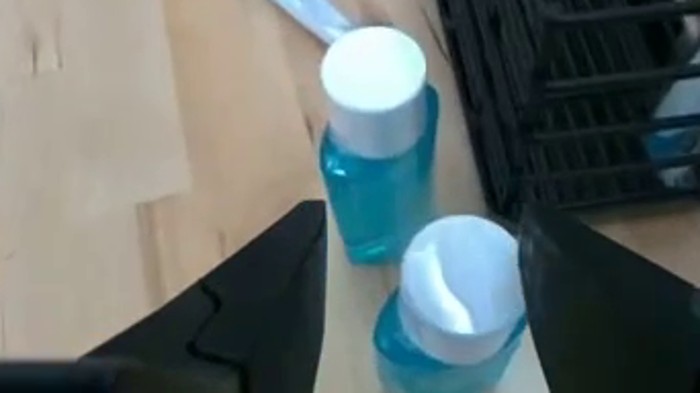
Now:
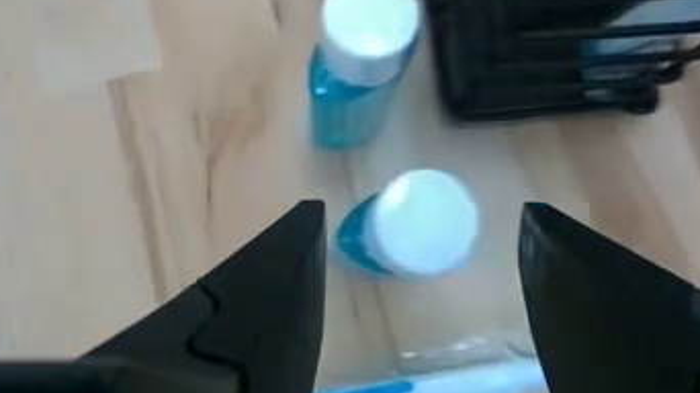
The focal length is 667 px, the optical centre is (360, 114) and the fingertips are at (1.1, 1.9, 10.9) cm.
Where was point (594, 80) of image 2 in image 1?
[659, 160]
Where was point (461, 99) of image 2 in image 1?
[508, 198]
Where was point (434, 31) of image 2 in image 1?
[472, 131]
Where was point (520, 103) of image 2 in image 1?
[576, 196]
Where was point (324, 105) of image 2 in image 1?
[343, 192]
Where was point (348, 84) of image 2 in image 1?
[363, 158]
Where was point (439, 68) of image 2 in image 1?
[481, 171]
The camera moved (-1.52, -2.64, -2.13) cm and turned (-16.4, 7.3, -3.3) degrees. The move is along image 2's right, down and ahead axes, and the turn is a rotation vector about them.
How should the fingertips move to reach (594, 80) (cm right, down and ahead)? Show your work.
Match in image 1: (659, 160)
Lens distortion: small
Corrected for the turn = (659, 160) rotated by (16.4, -7.3, 3.3) degrees = (568, -17)
Disparity in y = -17 - 80 = -97 px
Pixels from centre = -17 - 114 = -131 px
Depth = (focal length × move down - pixels from centre × move ahead) / disparity = (667 × (-2.64) - (-131) × (-2.13)) / (-97) = (-1760.88 - 279.03) / (-97) = -2039.91 / (-97) = 21.0 cm
Right of the camera = (x - centre x) × depth / focal length = (594 - 360) × 21.0 / 667 = 7.4 cm
Down from the camera = (y - centre y) × depth / focal length = (80 - 114) × 21.0 / 667 = -1.1 cm
Offset = (right, down, depth) - fingertips = (7.4, -1.1, 21.0) - (1.1, 1.9, 10.9) = (6.3, -3.0, 10.1) cm
If I closed now, would that point be between the fingertips? no
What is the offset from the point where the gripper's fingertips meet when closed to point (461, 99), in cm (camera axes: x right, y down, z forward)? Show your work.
Match in image 1: (508, 198)
Lens distortion: small
Corrected for the turn = (508, 198) rotated by (16.4, -7.3, 3.3) degrees = (421, 12)
Disparity in y = 12 - 99 = -87 px
Pixels from centre = 12 - 114 = -102 px
Depth = (focal length × move down - pixels from centre × move ahead) / disparity = (667 × (-2.64) - (-102) × (-2.13)) / (-87) = (-1760.88 - 217.26) / (-87) = -1978.14 / (-87) = 22.7 cm
Right of the camera = (x - centre x) × depth / focal length = (461 - 360) × 22.7 / 667 = 3.4 cm
Down from the camera = (y - centre y) × depth / focal length = (99 - 114) × 22.7 / 667 = -0.5 cm
Offset = (right, down, depth) - fingertips = (3.4, -0.5, 22.7) - (1.1, 1.9, 10.9) = (2.3, -2.4, 11.8) cm
If I closed now, would that point be between the fingertips? no
